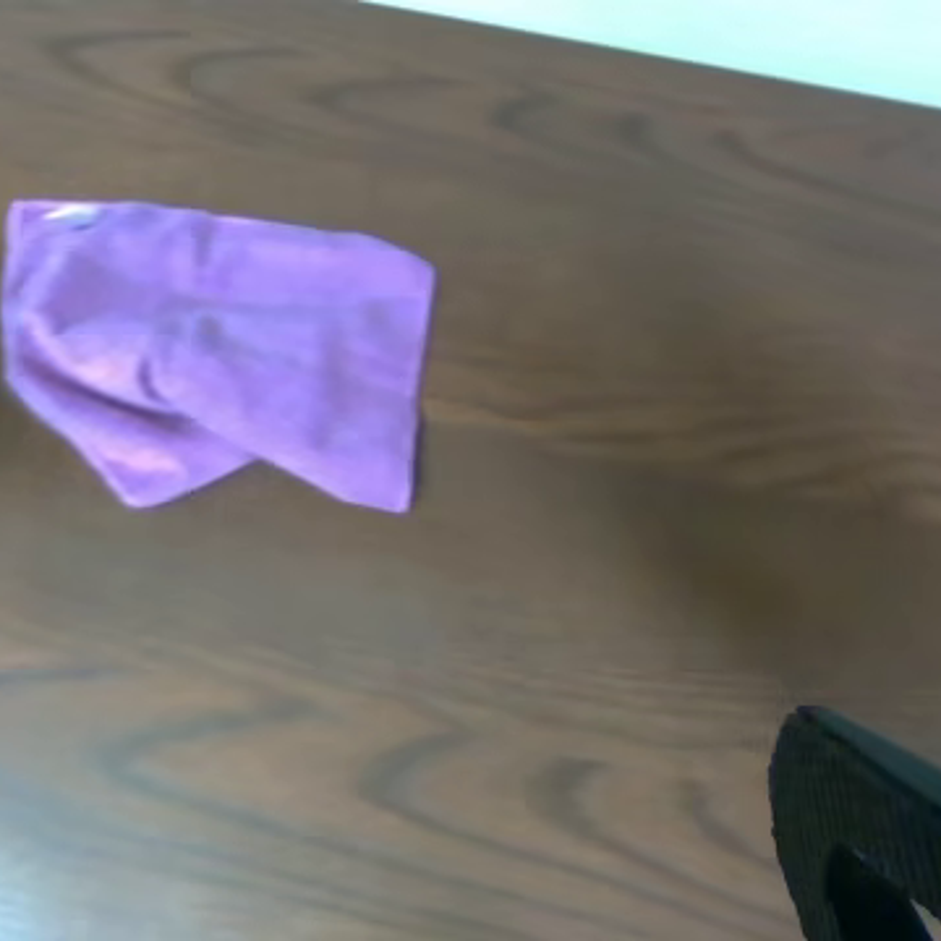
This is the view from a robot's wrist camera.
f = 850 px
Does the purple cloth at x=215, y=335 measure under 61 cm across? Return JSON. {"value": true}
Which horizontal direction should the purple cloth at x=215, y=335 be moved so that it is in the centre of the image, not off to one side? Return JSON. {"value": "right"}
